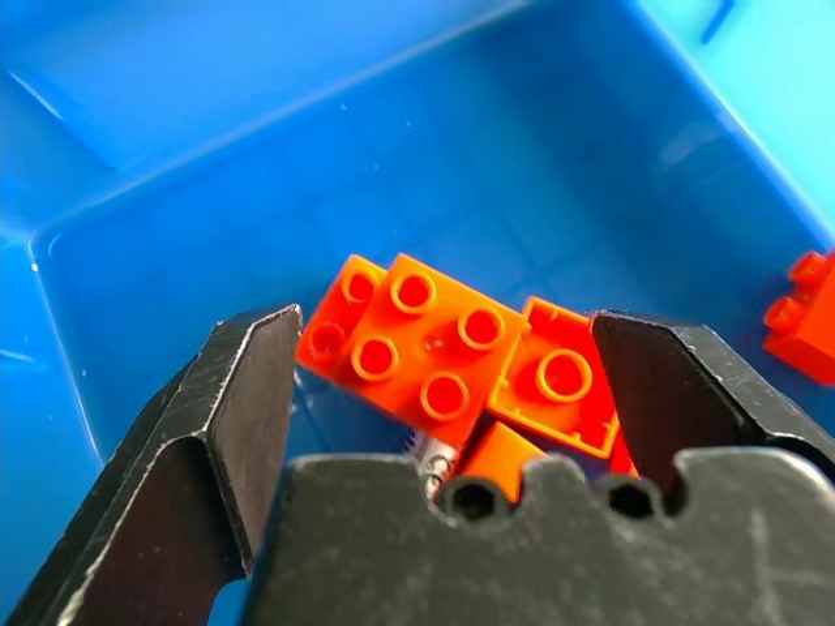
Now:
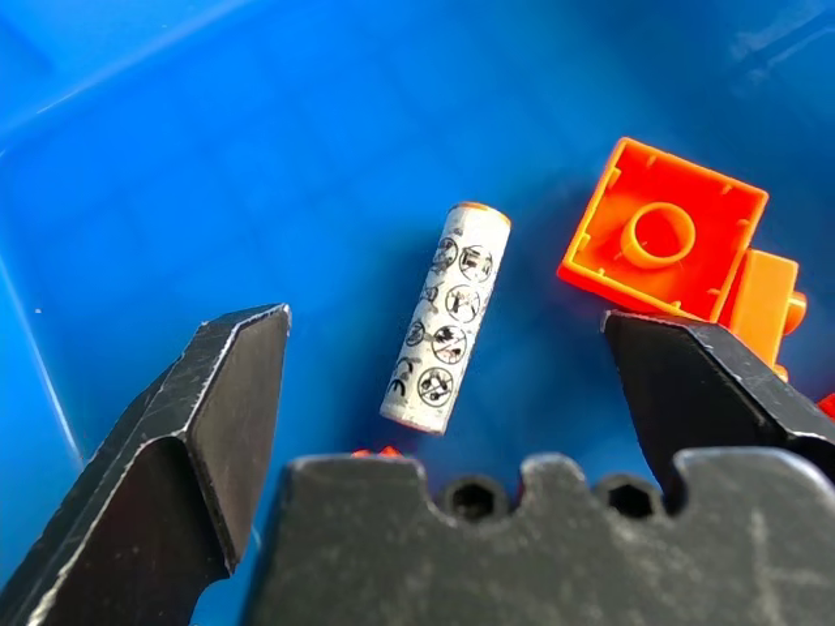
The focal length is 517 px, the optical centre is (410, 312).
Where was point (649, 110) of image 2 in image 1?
[585, 228]
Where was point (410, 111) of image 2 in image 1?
[391, 215]
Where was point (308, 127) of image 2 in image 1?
[305, 222]
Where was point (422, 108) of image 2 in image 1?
[401, 213]
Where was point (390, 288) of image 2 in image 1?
hidden
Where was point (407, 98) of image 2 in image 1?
[389, 204]
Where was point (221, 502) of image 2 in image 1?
on the gripper
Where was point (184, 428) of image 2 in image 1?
on the gripper
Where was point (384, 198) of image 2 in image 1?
hidden
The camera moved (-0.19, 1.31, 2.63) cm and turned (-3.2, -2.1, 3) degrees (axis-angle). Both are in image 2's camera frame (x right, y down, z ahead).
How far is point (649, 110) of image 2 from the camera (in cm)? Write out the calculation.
Match in image 1: (585, 228)
Lens distortion: small
Corrected for the turn = (585, 228) rotated by (3.2, 2.1, -3) degrees = (603, 187)
Shift in y = 187 - 110 = 77 px
Pixels from centre = 187 - 312 = -125 px
Depth = (focal length × move down - pixels from centre × move ahead) / shift = (517 × 1.31 - (-125) × 2.63) / 77 = (677.27 - (-328.75)) / 77 = 1006.02 / 77 = 13.1 cm
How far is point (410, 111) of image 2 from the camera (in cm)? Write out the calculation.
Match in image 1: (391, 215)
Lens distortion: small
Corrected for the turn = (391, 215) rotated by (3.2, 2.1, -3) degrees = (404, 186)
Shift in y = 186 - 111 = 75 px
Pixels from centre = 186 - 312 = -126 px
Depth = (focal length × move down - pixels from centre × move ahead) / shift = (517 × 1.31 - (-126) × 2.63) / 75 = (677.27 - (-331.38)) / 75 = 1008.65 / 75 = 13.4 cm
